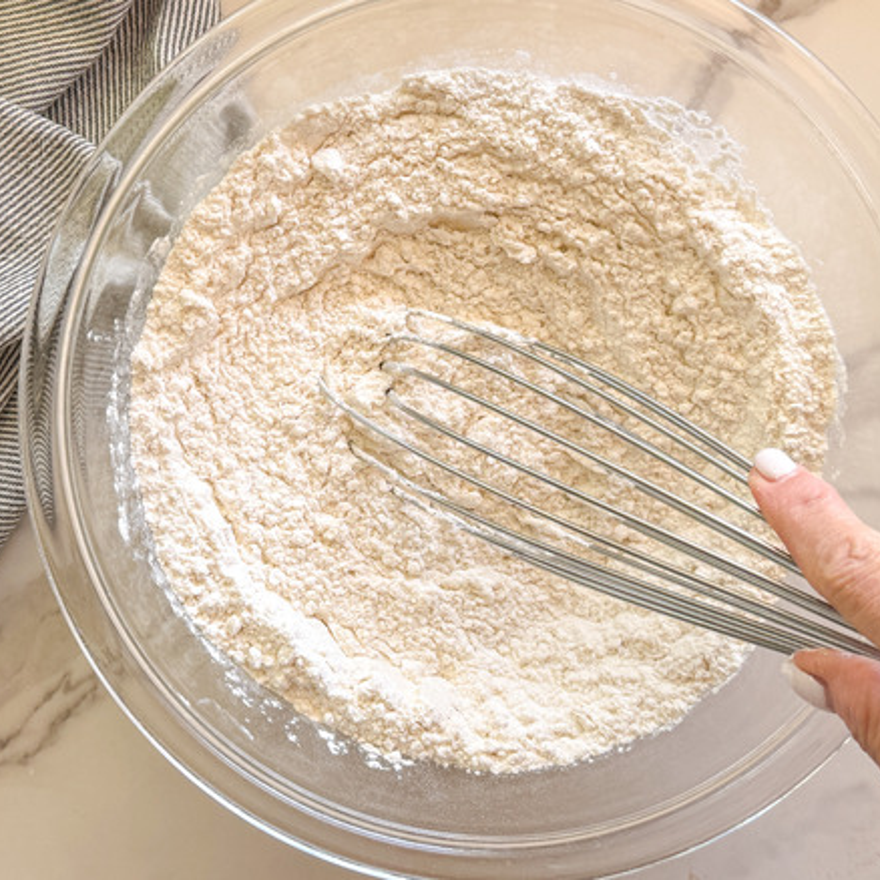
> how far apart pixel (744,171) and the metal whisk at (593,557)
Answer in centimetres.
~11.5 cm
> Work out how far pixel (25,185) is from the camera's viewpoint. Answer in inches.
16.2 in from the camera.
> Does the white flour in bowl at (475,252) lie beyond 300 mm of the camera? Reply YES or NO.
YES.
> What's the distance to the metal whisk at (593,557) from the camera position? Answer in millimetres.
399 mm.
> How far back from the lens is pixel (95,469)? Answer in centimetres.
Around 40.1 cm.
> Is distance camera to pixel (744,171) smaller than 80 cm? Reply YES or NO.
YES.
